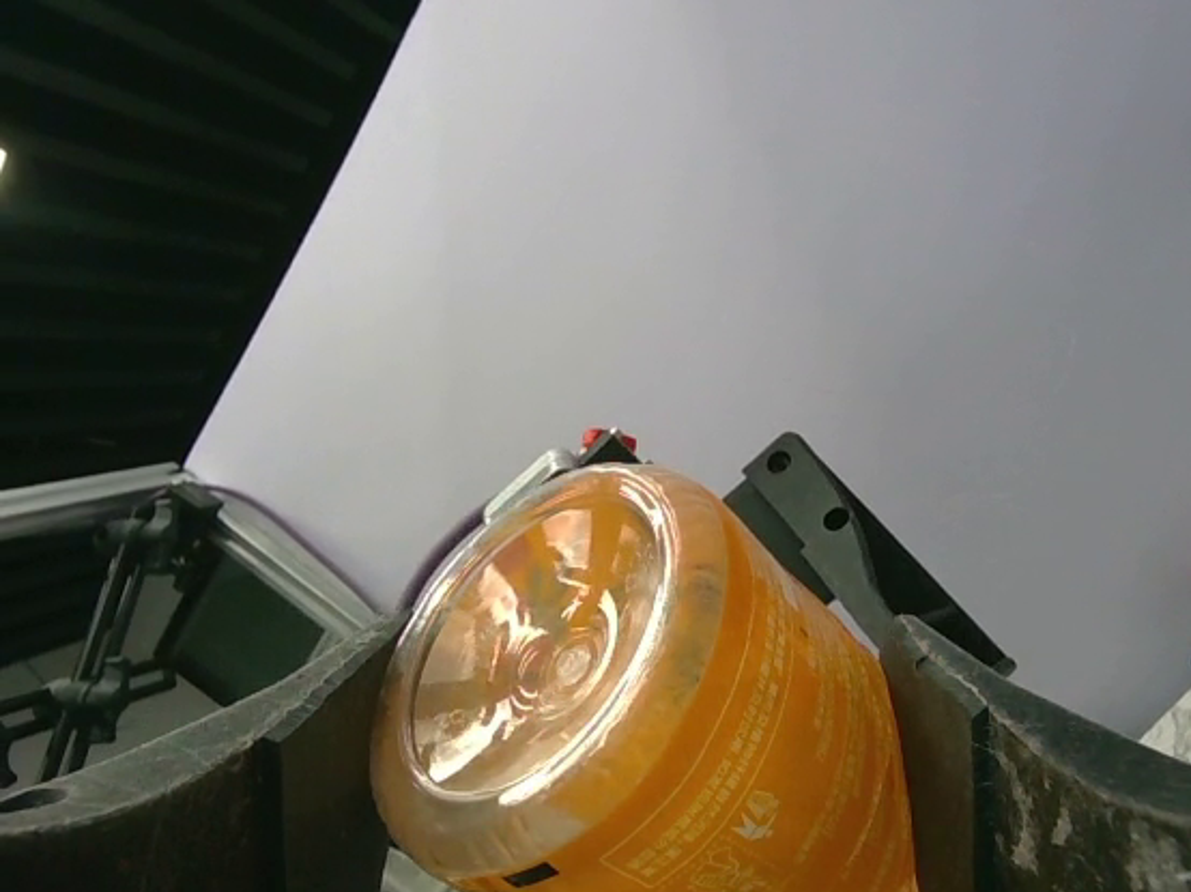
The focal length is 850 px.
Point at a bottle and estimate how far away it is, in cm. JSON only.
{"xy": [637, 740], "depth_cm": 9.4}
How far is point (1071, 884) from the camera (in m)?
0.07
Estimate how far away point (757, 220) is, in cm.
73.9
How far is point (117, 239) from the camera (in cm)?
264.0
